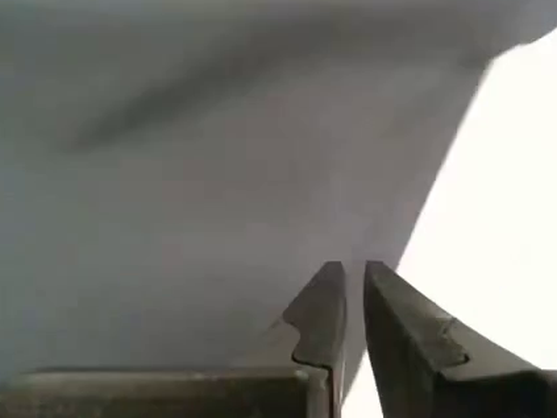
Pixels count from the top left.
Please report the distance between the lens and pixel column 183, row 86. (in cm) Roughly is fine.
13 cm
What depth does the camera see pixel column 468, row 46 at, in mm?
157 mm
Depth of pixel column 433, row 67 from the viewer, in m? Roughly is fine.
0.15 m
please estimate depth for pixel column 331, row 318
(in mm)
72 mm
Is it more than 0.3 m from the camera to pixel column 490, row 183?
No
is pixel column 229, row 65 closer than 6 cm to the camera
No
